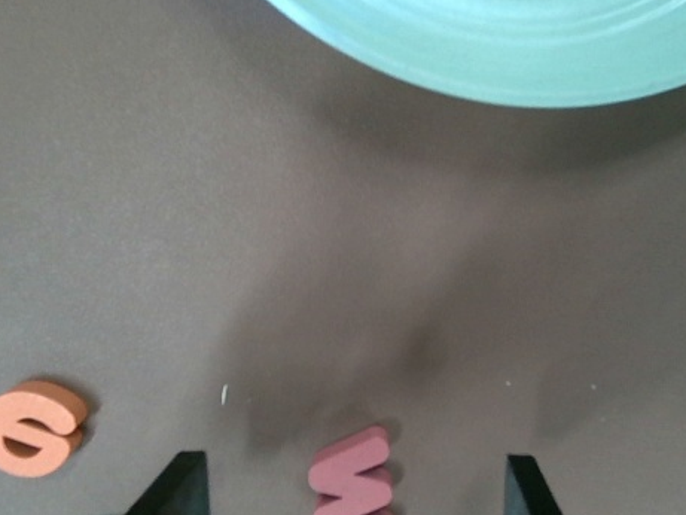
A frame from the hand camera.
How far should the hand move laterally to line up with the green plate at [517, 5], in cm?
Around 4.1 cm to the right.
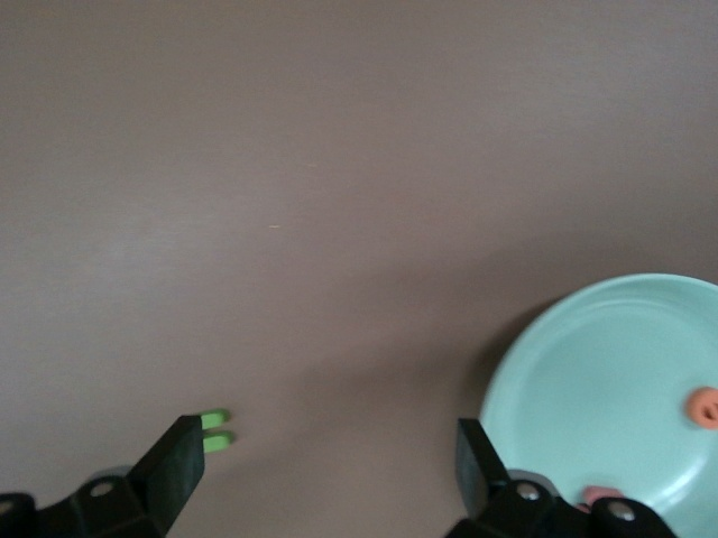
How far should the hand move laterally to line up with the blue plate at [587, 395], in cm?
Around 15.4 cm to the right.
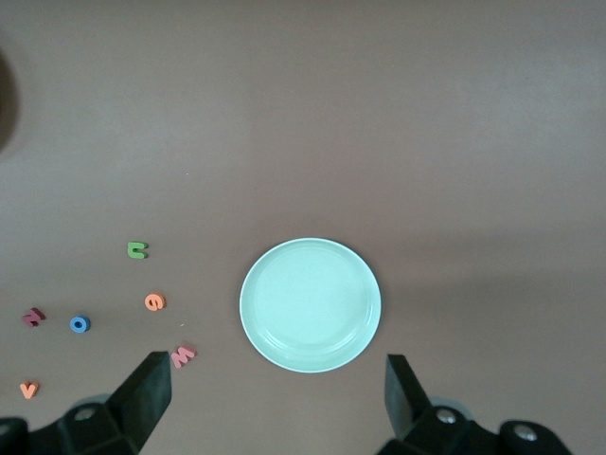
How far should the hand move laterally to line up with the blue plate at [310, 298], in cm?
Around 2.1 cm to the right.
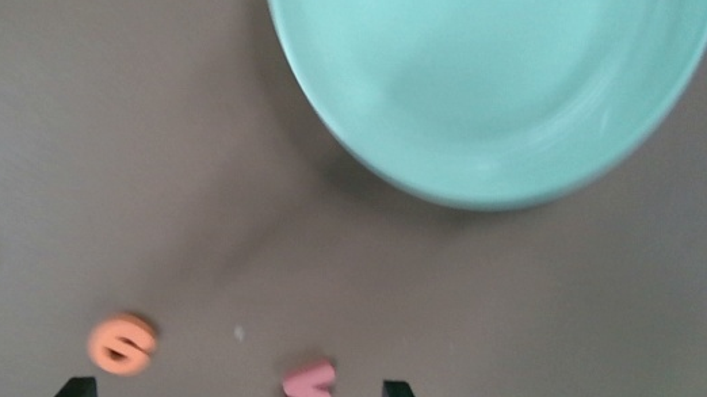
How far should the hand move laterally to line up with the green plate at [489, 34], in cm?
Around 10.6 cm to the right.
